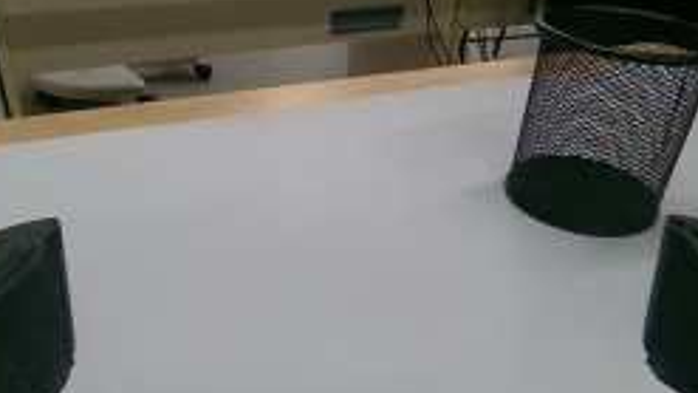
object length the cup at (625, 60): 12.3 centimeters
